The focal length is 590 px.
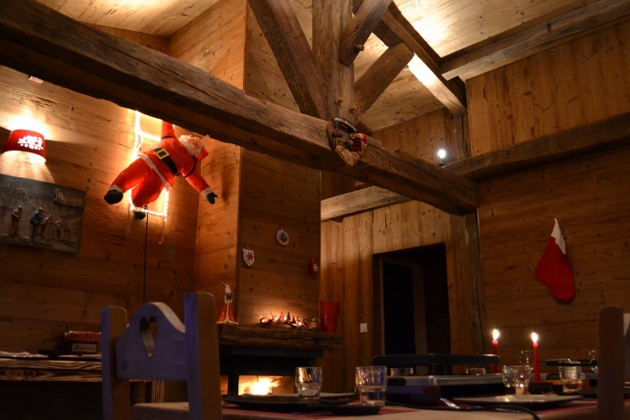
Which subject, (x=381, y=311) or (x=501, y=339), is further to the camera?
(x=381, y=311)

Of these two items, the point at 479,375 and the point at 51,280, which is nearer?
the point at 479,375

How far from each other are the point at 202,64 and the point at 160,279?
2.33 metres

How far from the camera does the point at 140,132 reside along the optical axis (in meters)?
5.41

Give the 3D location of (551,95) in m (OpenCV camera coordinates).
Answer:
(2.36, -1.14, 5.86)

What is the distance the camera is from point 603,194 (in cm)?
528

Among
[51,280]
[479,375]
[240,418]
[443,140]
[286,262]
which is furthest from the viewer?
[443,140]

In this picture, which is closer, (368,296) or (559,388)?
(559,388)

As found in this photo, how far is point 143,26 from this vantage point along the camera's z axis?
19.6 ft

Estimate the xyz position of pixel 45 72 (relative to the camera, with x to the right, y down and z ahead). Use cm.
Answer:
(-148, -76, 319)

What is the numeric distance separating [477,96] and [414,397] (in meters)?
5.52

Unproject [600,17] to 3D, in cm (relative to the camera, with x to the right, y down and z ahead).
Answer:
(262, -176, 539)

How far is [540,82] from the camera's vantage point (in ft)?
19.6

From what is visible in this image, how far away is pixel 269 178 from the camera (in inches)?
224

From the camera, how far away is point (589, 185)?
17.7 ft

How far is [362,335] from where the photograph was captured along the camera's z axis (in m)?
7.52

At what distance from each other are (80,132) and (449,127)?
4.48 metres

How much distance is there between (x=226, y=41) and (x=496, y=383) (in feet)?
16.1

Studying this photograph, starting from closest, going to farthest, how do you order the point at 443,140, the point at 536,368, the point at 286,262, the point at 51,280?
the point at 536,368, the point at 51,280, the point at 286,262, the point at 443,140

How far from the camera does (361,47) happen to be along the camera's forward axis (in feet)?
15.5

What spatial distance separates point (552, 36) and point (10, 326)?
537 cm

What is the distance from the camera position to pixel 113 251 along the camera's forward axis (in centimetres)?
497

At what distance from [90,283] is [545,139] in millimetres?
4240
